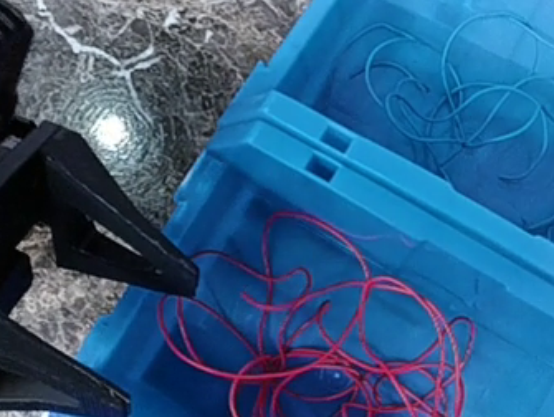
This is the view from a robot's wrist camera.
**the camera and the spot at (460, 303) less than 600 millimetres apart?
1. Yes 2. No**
1. Yes

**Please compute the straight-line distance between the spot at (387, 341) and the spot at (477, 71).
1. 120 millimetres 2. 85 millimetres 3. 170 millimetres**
3. 170 millimetres

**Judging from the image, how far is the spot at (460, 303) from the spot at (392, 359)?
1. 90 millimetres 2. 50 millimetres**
2. 50 millimetres

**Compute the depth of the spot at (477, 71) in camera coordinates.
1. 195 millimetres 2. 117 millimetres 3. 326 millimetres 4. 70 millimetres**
3. 326 millimetres

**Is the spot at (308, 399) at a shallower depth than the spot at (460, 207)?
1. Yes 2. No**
2. No

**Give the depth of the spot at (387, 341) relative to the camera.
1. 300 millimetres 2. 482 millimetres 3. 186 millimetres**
1. 300 millimetres

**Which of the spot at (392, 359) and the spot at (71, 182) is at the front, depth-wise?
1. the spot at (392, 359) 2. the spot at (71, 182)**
2. the spot at (71, 182)

